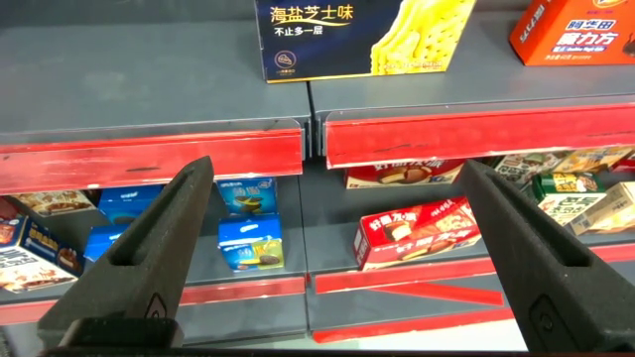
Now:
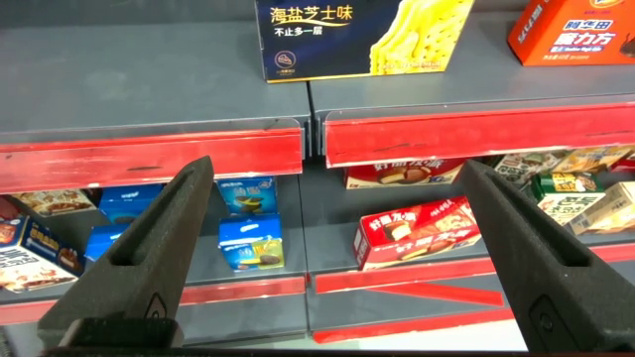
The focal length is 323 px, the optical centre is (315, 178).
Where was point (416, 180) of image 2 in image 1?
[416, 180]
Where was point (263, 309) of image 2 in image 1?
[263, 309]
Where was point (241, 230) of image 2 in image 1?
[241, 230]
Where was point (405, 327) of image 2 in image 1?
[405, 327]
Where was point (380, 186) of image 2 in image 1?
[380, 186]
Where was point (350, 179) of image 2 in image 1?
[350, 180]
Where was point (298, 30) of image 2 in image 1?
[298, 30]
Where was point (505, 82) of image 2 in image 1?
[507, 83]
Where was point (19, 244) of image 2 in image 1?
[18, 244]
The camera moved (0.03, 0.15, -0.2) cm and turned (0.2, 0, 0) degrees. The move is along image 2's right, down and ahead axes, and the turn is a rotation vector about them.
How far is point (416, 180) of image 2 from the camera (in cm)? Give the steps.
In image 1: (416, 180)
Lens distortion: small
Corrected for the turn = (416, 180) rotated by (-0.2, 0, 0) degrees = (416, 181)
Disparity in y = 181 − 180 = 1 px, too small to triangulate
Depth ≈ 69.8 cm
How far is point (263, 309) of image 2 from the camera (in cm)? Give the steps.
In image 1: (263, 309)
Lens distortion: small
Corrected for the turn = (263, 309) rotated by (-0.2, 0, 0) degrees = (263, 310)
Disparity in y = 310 − 309 = 1 px, too small to triangulate
Depth ≈ 83.2 cm
